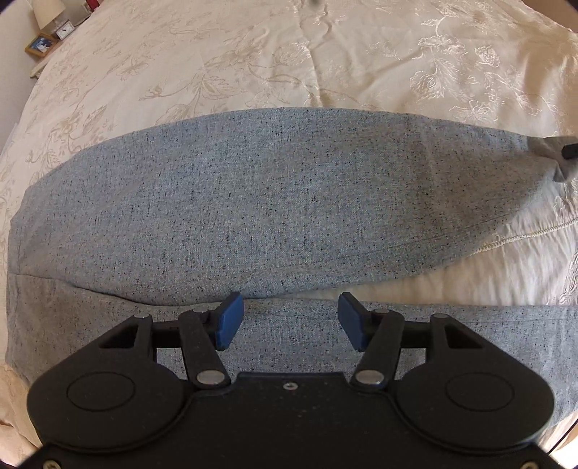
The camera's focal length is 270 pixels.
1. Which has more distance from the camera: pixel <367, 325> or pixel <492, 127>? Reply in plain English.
My answer is pixel <492, 127>.
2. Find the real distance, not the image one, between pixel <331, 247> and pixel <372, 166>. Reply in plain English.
Looks like 9.1 centimetres.
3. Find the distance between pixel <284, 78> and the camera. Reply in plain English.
28.9 centimetres.
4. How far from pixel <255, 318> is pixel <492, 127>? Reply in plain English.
roughly 34.9 centimetres
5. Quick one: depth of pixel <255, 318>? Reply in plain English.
About 20.2 centimetres.
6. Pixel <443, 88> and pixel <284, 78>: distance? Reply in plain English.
Around 20.9 centimetres.
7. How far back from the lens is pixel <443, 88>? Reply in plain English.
About 27.1 centimetres.
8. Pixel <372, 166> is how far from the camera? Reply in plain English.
Estimated at 24.3 centimetres.
